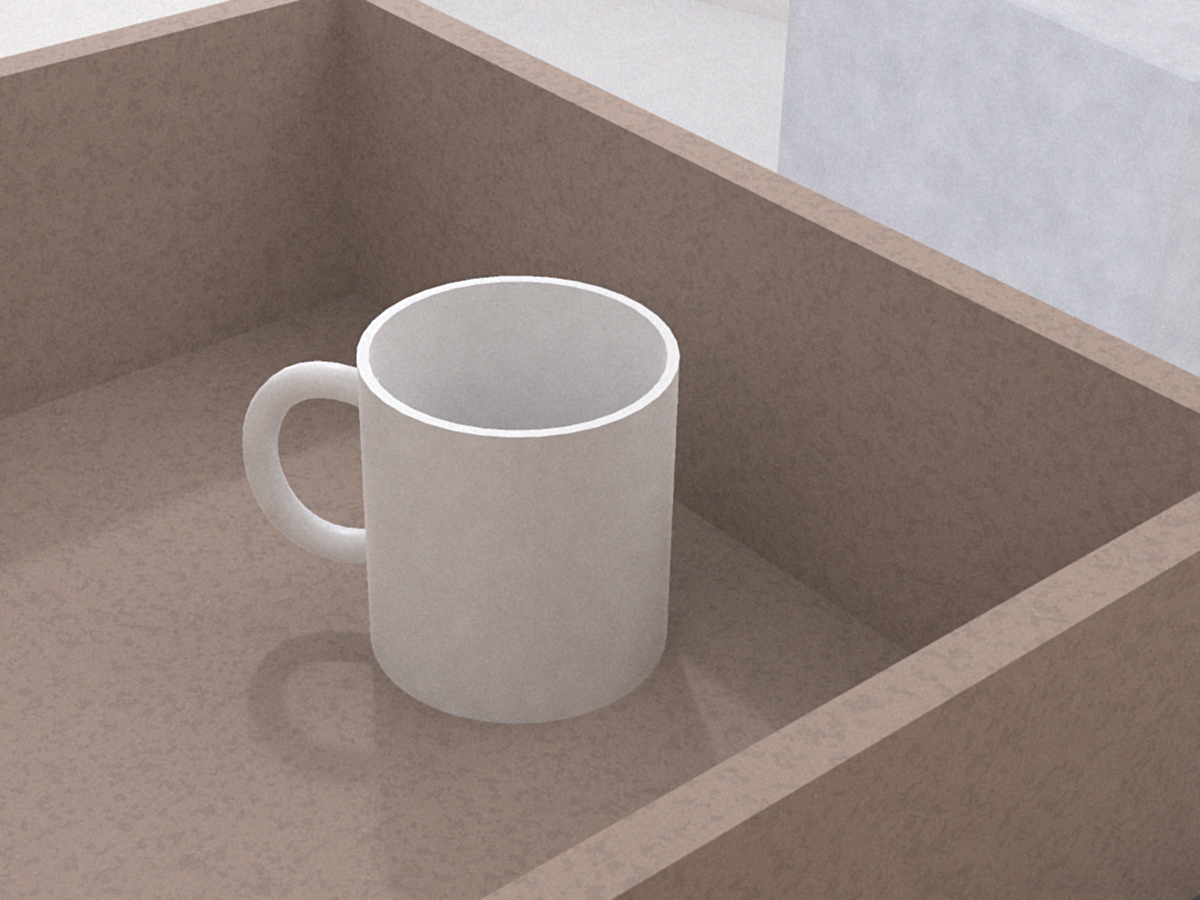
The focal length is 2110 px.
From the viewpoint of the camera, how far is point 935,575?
0.584m

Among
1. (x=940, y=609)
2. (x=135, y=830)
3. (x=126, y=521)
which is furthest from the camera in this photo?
(x=126, y=521)

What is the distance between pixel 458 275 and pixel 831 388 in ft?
0.585

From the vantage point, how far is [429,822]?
541mm

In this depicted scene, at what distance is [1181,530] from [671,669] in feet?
0.601

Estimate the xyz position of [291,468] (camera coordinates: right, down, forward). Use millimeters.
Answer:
(-99, 6, 679)

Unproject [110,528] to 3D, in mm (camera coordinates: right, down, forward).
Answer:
(-150, 24, 649)

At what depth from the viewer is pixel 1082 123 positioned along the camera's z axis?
2.025 m

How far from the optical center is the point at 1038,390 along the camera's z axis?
53.0 centimetres

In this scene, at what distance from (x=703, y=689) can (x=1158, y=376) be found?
158 mm

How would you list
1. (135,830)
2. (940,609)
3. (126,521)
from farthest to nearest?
(126,521) → (940,609) → (135,830)

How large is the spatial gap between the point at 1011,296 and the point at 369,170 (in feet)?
0.929

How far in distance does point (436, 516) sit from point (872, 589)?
0.138 metres

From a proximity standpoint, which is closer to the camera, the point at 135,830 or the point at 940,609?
the point at 135,830

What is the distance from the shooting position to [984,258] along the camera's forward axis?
2198 millimetres

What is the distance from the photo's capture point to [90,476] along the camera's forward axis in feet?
2.208

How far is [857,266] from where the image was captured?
566mm

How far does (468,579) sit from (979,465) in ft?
0.451

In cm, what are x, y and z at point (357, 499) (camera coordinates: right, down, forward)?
(-7.6, 1.6, 66.5)

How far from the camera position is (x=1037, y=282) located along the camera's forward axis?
2.142 m

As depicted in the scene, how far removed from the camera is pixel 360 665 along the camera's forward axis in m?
0.594
